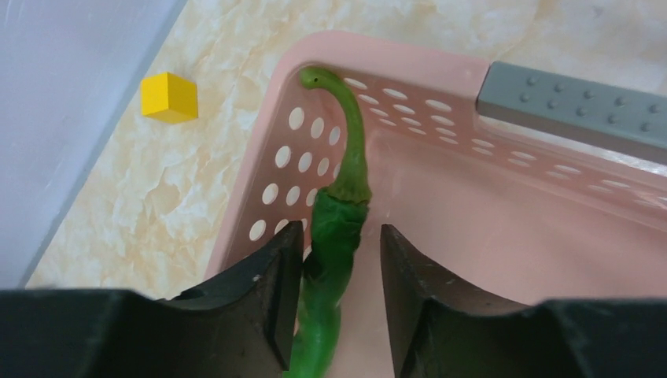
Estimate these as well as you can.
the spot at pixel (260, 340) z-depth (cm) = 7.2
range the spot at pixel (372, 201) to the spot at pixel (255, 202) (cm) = 7.7
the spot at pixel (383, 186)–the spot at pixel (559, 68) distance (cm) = 9.8
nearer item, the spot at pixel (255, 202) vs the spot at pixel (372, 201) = spot at pixel (255, 202)
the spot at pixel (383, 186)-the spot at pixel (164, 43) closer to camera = spot at pixel (383, 186)
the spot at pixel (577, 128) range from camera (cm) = 8.0
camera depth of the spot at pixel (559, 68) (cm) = 15.4
